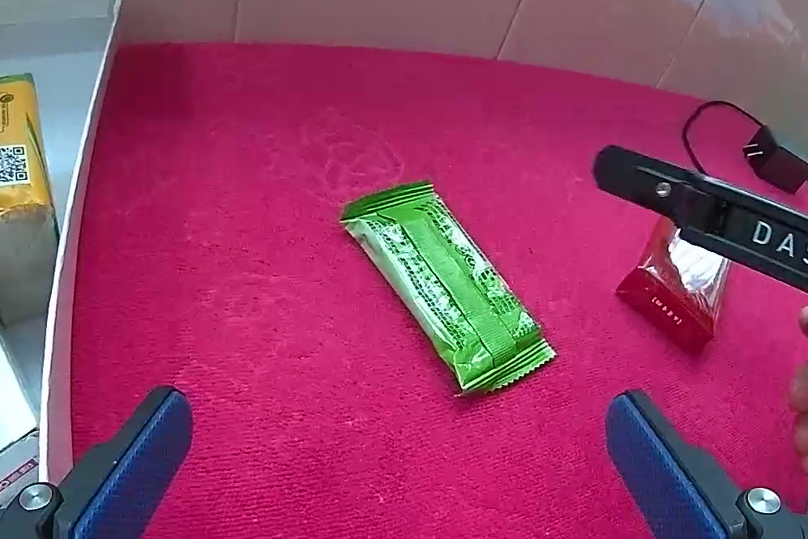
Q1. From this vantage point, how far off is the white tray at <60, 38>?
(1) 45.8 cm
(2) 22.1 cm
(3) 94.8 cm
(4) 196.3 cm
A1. 2

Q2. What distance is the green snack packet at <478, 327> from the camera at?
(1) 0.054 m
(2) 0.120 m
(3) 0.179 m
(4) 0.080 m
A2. 3

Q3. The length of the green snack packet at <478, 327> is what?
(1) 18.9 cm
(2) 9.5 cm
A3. 2

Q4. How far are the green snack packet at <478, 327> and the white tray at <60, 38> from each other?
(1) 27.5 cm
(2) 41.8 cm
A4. 1

